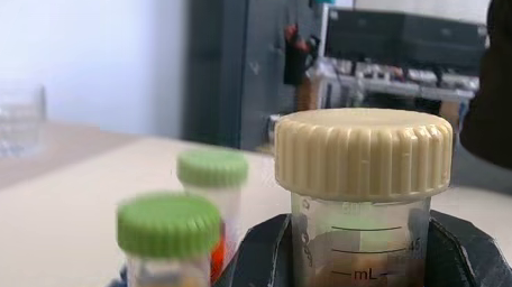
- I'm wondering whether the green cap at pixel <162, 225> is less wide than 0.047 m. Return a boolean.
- true
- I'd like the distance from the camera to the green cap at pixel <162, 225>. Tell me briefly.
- Measured from the camera, the green cap at pixel <162, 225> is 5.7 in away.
